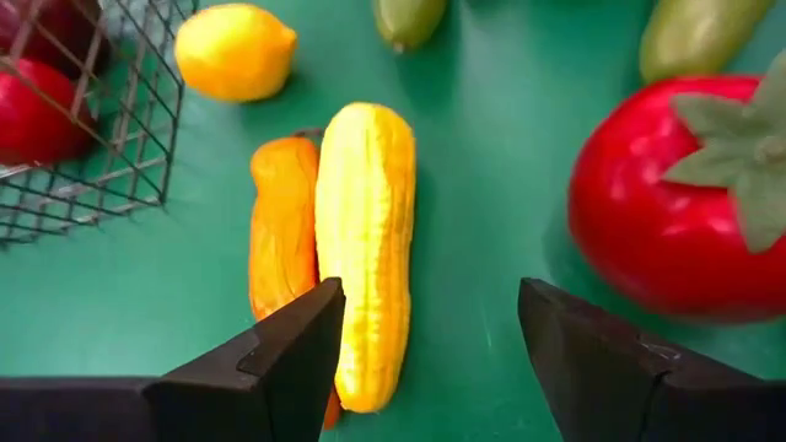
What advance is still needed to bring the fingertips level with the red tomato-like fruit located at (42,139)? About 14.6 cm, forward only.
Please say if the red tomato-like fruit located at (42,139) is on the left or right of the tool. Left, judging by the image.
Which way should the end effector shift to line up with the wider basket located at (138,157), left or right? Going by the photo, left.
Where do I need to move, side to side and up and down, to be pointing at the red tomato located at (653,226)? Approximately 5.3 cm to the right and 2.2 cm up.
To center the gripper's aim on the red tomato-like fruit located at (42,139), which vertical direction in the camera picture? Should be up.
